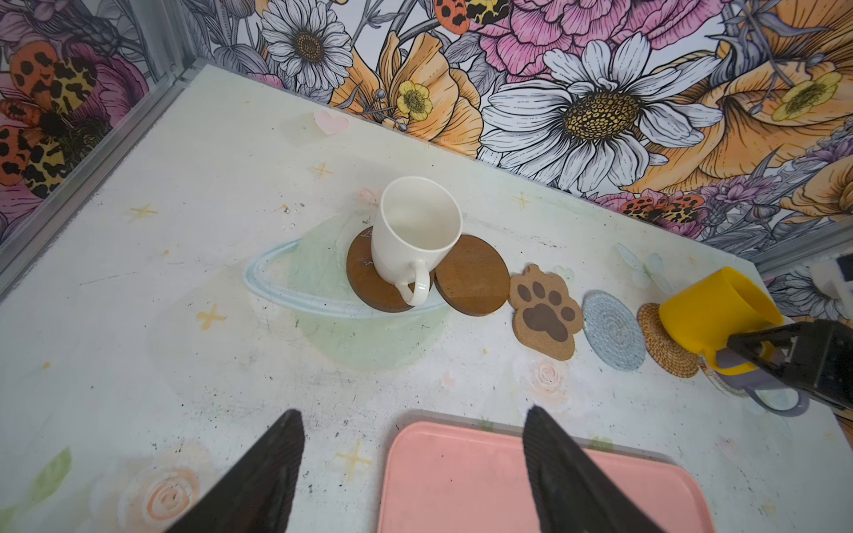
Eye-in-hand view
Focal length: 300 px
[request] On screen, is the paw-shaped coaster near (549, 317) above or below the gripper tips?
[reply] above
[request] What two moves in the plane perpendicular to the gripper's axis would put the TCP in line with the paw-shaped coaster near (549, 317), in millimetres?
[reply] 186 mm to the right and 164 mm down
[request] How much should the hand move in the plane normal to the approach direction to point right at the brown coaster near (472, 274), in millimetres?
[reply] 79 mm to the right and 109 mm down
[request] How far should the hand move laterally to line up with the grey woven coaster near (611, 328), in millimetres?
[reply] 287 mm to the right
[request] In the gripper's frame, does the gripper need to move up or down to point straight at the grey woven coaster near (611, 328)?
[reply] down
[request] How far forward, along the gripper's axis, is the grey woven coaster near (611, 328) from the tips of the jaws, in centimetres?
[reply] 27.8 cm
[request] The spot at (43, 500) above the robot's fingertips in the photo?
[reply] no
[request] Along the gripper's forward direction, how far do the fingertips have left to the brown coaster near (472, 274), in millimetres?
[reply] 281 mm
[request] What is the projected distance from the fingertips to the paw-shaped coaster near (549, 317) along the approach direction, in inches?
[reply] 10.5 in
